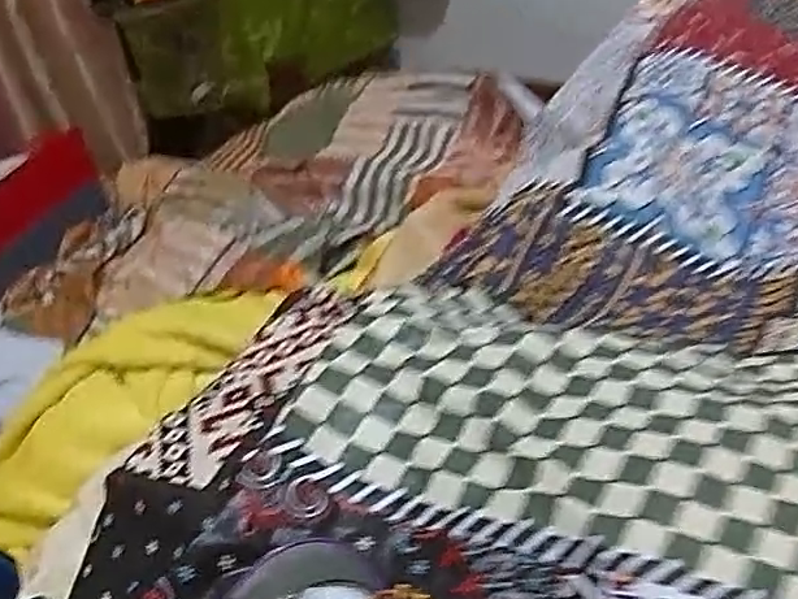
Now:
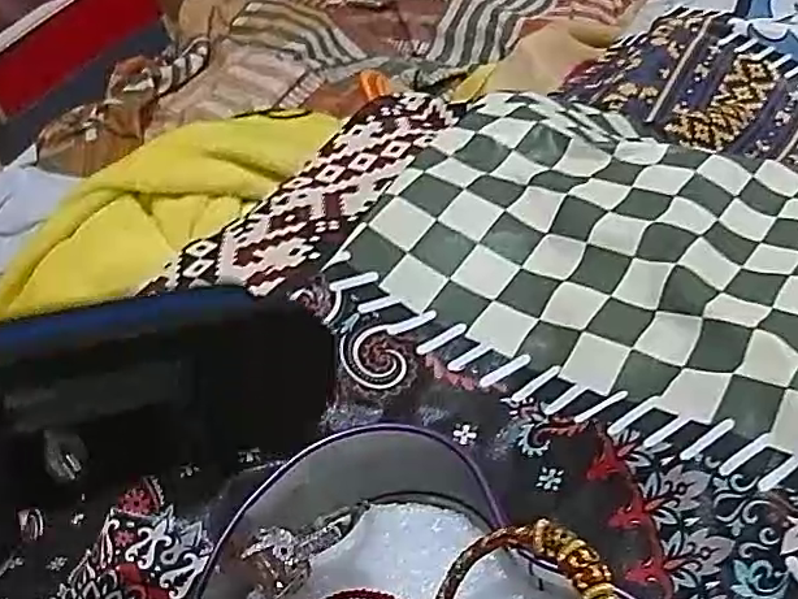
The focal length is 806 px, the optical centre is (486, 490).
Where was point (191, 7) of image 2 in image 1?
[127, 173]
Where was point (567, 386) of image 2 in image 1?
[426, 507]
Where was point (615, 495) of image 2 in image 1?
[457, 573]
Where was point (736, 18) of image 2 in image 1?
[575, 190]
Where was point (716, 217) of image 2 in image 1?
[526, 382]
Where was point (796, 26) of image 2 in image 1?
[623, 191]
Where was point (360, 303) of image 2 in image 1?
[291, 461]
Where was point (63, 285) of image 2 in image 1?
[56, 443]
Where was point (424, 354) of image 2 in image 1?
[334, 493]
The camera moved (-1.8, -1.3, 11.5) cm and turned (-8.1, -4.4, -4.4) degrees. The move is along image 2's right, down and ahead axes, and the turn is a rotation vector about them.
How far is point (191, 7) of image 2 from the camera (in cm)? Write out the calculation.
Same point in image 1: (127, 173)
Lens distortion: too large to triangulate
Estimated depth ≈ 77.0 cm
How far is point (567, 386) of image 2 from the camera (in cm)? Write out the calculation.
Same point in image 1: (426, 507)
Lens distortion: small
Corrected for the turn = (426, 507) rotated by (8.1, 4.4, 4.4) degrees = (491, 390)
Disparity in x = 491 − 567 = -76 px
Pixels from centre = 491 − 486 = 5 px
Depth = (focal length × move right − pixels from centre × move ahead) / disparity = (806 × (-1.8) − 5 × 11.5) / (-76) = (-1450.8 − 57.5) / (-76) = -1508.3 / (-76) = 19.8 cm
